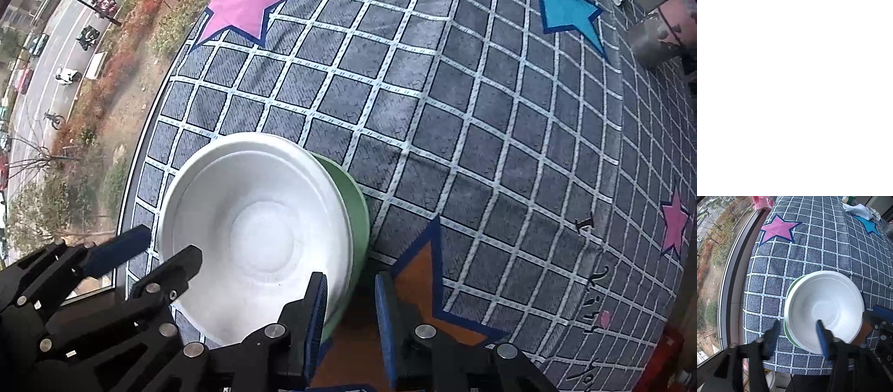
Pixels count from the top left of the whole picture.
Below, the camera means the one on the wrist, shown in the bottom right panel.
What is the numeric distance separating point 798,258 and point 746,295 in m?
0.14

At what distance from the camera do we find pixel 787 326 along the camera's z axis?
12.6cm

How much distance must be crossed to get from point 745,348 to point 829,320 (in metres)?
0.15

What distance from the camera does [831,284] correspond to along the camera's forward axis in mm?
148

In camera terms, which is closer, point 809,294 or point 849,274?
point 809,294

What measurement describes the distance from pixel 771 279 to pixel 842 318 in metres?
0.16

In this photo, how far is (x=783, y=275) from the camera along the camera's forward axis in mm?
192

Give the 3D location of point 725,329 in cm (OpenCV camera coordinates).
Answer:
(-55.8, 26.9, 55.1)

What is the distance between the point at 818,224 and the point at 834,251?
98mm

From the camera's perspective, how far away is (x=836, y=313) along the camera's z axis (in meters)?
0.16

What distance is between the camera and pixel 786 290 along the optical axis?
0.628 ft

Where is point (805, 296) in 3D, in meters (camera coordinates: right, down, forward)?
(0.017, 0.004, 0.153)

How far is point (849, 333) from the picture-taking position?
0.12 m

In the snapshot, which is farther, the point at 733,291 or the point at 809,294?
the point at 733,291

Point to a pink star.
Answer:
(777, 230)

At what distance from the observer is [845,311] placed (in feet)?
0.48

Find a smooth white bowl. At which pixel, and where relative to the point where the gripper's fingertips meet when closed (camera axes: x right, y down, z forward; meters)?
(824, 307), offset (0.051, -0.016, 0.037)

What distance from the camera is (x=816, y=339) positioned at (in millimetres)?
142

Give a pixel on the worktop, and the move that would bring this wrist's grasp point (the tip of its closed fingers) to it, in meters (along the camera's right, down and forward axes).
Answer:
[830, 245], offset (0.084, -0.164, 0.071)

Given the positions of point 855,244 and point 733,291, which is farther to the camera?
point 733,291
